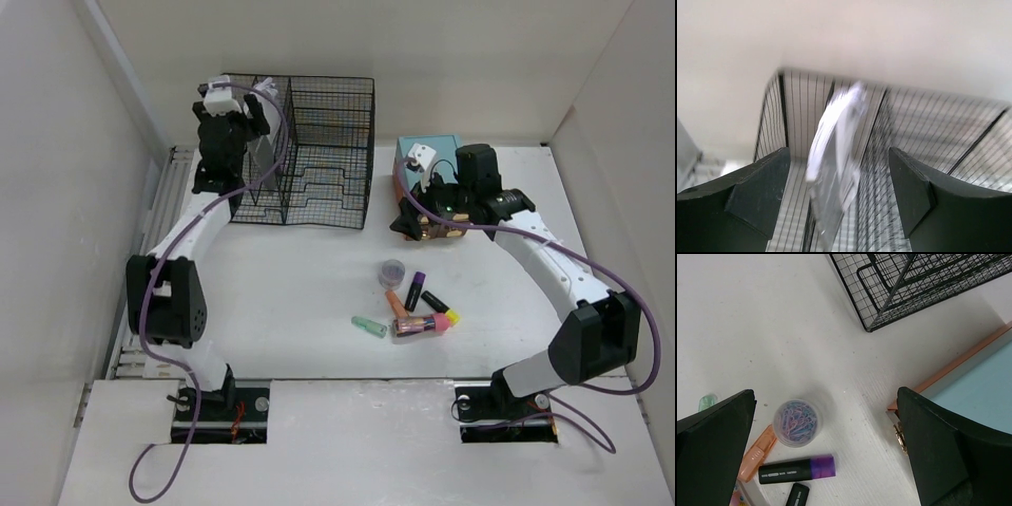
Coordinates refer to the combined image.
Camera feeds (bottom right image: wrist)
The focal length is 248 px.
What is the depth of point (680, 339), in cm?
38.4
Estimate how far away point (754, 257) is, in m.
0.407
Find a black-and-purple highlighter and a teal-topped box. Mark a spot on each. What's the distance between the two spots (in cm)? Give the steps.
Black-and-purple highlighter: at (797, 470), depth ≈ 33.0 cm
Teal-topped box: at (989, 380), depth ≈ 21.4 cm
Offset in the image plane ≈ 22.7 cm
Depth offset = 33.0 - 21.4 = 11.6 cm
Total distance = sqrt(offset in the image plane^2 + depth offset^2) = sqrt(22.7^2 + 11.6^2) = 25.5 cm
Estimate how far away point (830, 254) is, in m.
0.401
